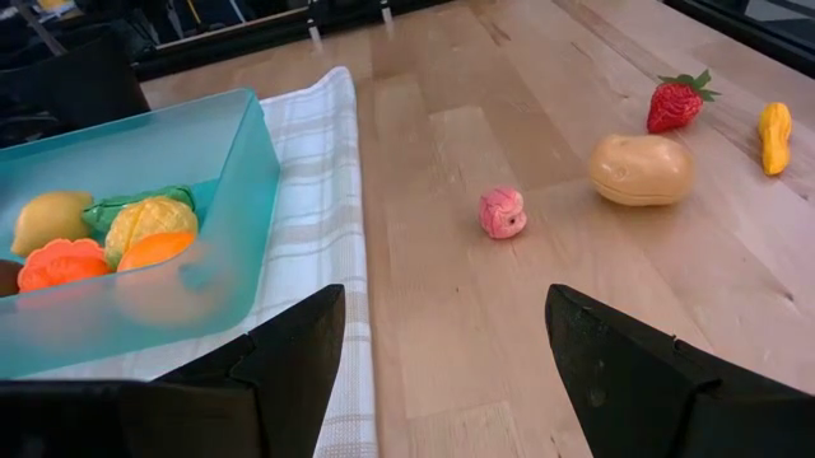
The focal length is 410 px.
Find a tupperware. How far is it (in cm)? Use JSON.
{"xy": [196, 144], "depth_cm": 34.0}
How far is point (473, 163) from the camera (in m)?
0.309
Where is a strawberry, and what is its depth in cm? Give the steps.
Pixel: (680, 94)
Opposite edges: (675, 78), (686, 124)
Size in pixels = sqrt((686 - 675)**2 + (124 - 78)**2) = 47 px
Actual size ~ 3.2 cm
Depth = focal length * actual size / size in pixels = 410 * 3.2 / 47 = 27.9 cm
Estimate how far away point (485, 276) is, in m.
0.231
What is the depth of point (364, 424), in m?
0.180
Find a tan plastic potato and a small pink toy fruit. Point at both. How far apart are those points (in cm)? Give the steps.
Tan plastic potato: at (641, 166), depth ~ 22.5 cm
Small pink toy fruit: at (502, 215), depth ~ 24.0 cm
Offset across the image ~ 7.8 cm
Depth offset = 24.0 - 22.5 = 1.5 cm
Total distance = sqrt(offset across the image**2 + depth offset**2) = sqrt(7.8**2 + 1.5**2) = 7.9 cm
